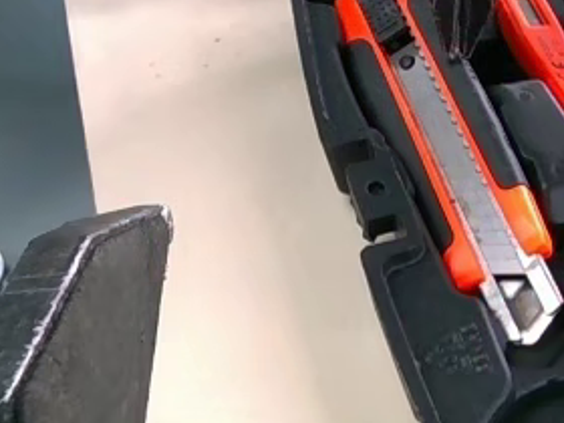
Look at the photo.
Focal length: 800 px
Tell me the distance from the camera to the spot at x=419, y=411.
18.2 centimeters
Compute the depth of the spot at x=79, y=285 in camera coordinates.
7.4 centimeters
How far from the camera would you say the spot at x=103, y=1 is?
30.8 centimeters
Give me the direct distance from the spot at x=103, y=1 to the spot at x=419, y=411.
20.2 centimeters
